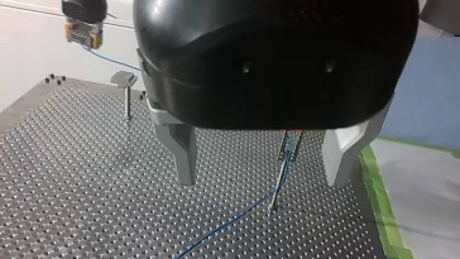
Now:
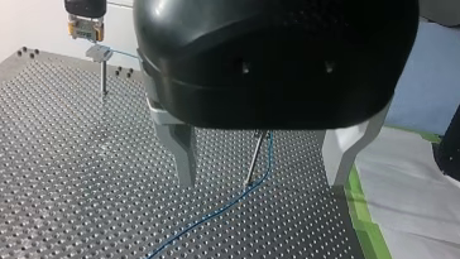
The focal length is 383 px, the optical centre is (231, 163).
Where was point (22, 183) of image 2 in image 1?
[47, 211]
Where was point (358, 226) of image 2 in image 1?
[389, 252]
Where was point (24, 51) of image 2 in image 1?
[52, 78]
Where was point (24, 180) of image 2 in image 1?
[50, 207]
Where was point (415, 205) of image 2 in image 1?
[449, 228]
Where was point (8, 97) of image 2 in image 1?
[35, 124]
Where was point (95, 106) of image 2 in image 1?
[119, 131]
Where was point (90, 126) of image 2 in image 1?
[115, 152]
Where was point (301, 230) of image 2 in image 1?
[329, 257]
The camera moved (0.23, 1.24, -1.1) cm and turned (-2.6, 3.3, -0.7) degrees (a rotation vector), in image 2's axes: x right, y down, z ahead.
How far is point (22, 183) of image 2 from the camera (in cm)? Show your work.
In image 1: (47, 211)
Lens distortion: small
With the camera's turn undone = (47, 211) rotated by (2.6, -3.3, 0.7) degrees = (19, 192)
Shift in y = 192 − 183 = 9 px, too small to triangulate
Estimated depth ≈ 60.8 cm
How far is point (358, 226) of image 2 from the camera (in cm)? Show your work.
In image 1: (389, 252)
Lens distortion: small
With the camera's turn undone = (389, 252) rotated by (2.6, -3.3, 0.7) degrees = (361, 234)
Shift in y = 234 − 226 = 8 px, too small to triangulate
Estimated depth ≈ 69.3 cm
